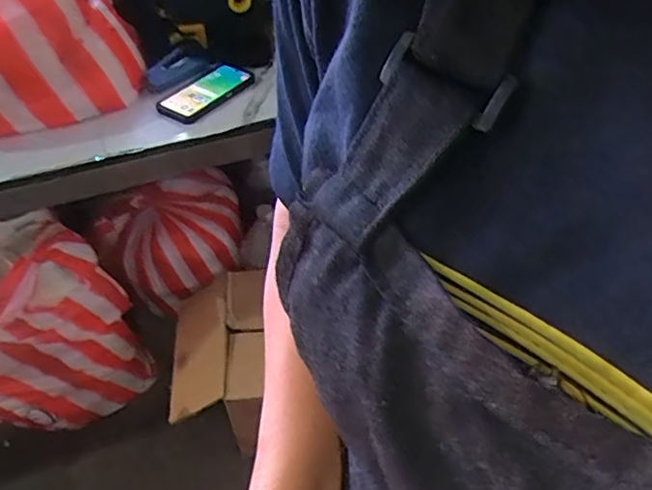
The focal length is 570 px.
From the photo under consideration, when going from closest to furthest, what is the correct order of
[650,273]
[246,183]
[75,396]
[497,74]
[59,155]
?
[650,273]
[497,74]
[59,155]
[75,396]
[246,183]

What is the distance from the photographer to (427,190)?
0.17 meters

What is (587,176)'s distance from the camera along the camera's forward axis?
15.2 centimetres

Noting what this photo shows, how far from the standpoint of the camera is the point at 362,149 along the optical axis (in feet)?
0.58

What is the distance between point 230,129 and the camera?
0.94 m

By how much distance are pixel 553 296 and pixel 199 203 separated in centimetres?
129.4

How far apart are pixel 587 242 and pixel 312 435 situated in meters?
0.22

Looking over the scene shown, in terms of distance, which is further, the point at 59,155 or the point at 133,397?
the point at 133,397

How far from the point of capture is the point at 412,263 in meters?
0.16

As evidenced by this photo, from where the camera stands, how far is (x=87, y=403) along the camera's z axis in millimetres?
1236

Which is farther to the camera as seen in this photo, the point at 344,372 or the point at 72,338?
the point at 72,338

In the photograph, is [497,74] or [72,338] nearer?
[497,74]

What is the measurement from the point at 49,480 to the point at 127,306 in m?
0.42

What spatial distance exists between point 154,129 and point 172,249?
44.6 centimetres

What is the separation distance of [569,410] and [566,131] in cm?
7.5

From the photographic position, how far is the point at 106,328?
1152 millimetres

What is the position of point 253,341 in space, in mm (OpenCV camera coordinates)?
(-143, 190, 1123)

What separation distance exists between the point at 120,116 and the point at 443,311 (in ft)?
2.89

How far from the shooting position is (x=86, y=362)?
1164 millimetres

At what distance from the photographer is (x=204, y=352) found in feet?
3.64

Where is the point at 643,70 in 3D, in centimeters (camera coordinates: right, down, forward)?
(8.2, -4.5, 14.7)

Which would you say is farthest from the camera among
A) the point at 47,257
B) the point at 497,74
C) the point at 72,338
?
the point at 72,338

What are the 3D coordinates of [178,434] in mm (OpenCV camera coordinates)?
(-338, 436, 1314)
